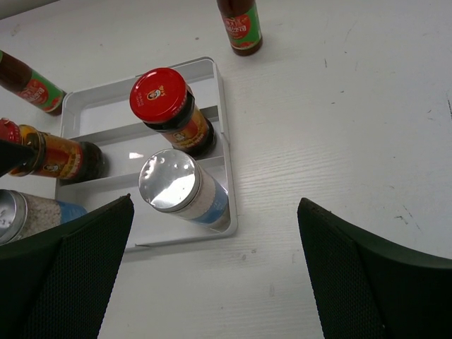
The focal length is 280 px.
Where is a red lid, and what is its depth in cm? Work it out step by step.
Pixel: (157, 99)
Edge pixels: (137, 117), (179, 74)
Size in pixels = √((179 - 137)² + (117 - 74)²) = 60 px
True size ≈ 6.4 cm
Depth = focal length × true size / size in pixels = 280 × 6.4 / 60 = 29.9 cm
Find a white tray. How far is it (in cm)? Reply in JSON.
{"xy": [97, 116], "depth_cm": 48.4}
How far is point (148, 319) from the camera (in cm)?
36.9
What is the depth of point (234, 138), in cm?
41.4
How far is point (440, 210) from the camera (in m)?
0.320
